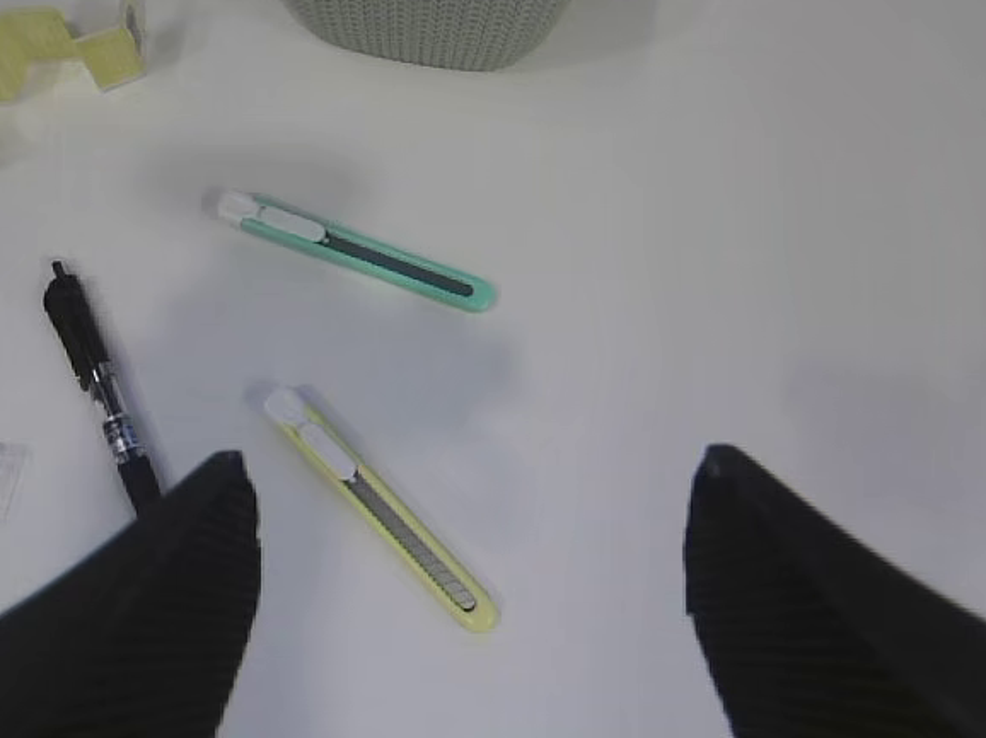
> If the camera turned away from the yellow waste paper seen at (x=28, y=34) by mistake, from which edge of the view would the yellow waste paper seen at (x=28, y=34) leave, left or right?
Left
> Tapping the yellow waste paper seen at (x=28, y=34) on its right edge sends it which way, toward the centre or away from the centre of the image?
Away from the centre
